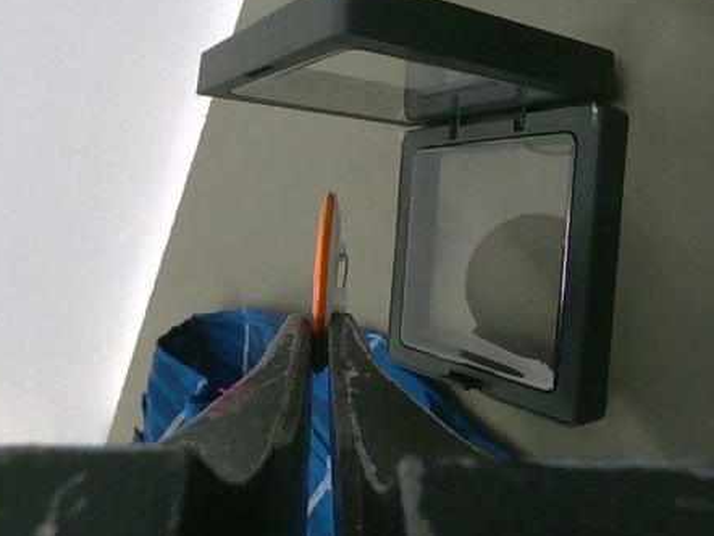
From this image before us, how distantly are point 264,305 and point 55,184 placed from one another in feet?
0.629

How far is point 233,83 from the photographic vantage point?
0.140 meters

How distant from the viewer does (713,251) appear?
0.405 ft

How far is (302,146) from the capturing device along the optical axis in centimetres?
27.0

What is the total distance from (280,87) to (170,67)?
0.248 metres

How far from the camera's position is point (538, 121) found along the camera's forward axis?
0.483 feet

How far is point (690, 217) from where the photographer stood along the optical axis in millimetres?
127

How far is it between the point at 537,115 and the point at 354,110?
0.164ft

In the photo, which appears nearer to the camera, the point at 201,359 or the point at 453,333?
the point at 453,333

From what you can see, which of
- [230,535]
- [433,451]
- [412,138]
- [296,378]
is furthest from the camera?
[412,138]

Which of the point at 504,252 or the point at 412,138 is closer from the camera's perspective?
the point at 504,252

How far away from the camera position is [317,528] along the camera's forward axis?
0.226 metres

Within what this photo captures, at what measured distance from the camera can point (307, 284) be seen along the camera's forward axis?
260 millimetres

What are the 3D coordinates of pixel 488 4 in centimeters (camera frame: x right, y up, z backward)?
(3.7, 7.5, -17.7)

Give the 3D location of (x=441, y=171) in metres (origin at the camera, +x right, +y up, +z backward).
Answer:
(0.024, 0.027, -0.180)

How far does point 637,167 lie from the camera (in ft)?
0.450

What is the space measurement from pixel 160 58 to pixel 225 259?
4.98 inches

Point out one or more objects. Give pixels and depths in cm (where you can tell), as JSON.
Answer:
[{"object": "open black box", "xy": [503, 252], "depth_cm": 16.1}, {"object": "brooch", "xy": [325, 252]}]
